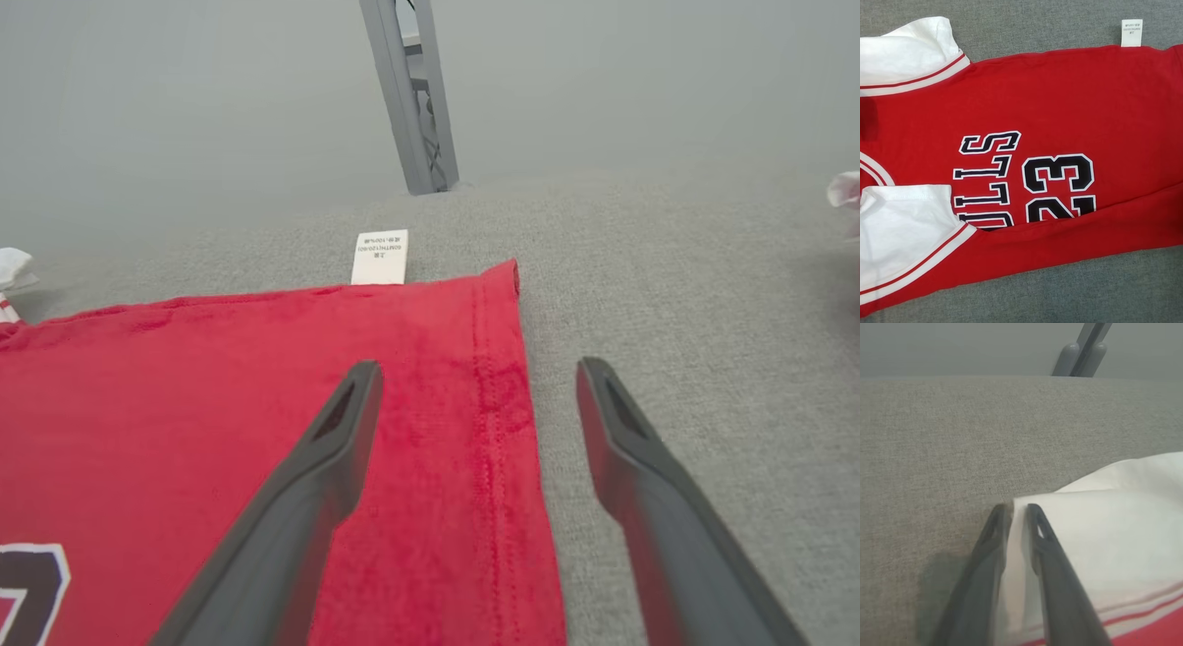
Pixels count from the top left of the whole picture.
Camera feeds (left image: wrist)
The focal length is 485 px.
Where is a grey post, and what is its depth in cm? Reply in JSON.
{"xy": [398, 70], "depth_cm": 57.1}
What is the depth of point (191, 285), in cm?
27.5
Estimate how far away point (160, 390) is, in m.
0.20
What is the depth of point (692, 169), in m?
0.32
